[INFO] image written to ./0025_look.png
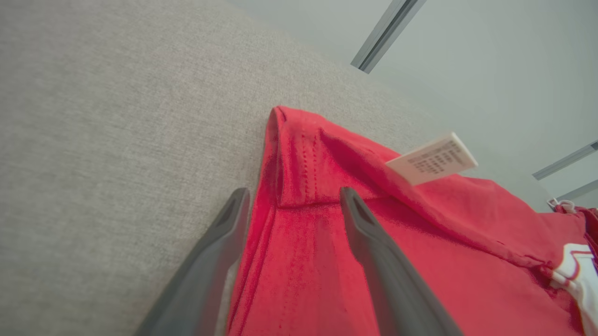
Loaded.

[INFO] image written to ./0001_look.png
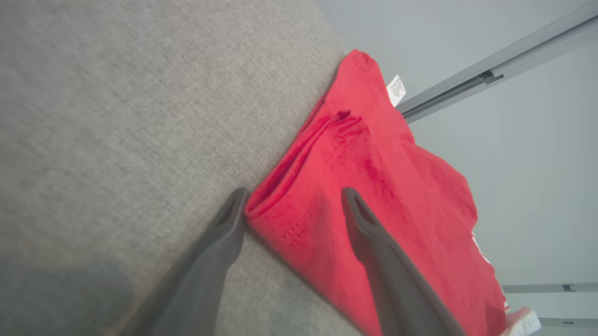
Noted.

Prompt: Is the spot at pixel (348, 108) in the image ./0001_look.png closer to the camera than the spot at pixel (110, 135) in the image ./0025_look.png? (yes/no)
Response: No

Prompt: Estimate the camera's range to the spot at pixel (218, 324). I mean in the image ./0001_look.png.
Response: 7.7 centimetres

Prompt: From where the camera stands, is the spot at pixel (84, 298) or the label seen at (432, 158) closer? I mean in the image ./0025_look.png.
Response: The spot at pixel (84, 298)

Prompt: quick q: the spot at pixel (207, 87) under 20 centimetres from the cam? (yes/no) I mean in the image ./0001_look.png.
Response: Yes

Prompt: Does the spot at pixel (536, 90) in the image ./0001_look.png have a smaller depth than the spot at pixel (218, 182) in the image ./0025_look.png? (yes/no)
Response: No

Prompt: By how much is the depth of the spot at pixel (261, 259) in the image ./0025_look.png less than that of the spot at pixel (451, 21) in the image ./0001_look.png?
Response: 34.5 centimetres

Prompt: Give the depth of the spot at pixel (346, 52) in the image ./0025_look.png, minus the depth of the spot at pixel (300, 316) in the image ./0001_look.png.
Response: 50.7 centimetres

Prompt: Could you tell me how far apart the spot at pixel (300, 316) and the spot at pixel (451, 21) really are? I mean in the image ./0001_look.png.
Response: 59.8 centimetres

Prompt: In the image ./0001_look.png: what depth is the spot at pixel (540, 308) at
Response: 87.1 centimetres

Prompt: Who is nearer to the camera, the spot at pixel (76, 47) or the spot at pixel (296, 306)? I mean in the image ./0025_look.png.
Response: The spot at pixel (296, 306)

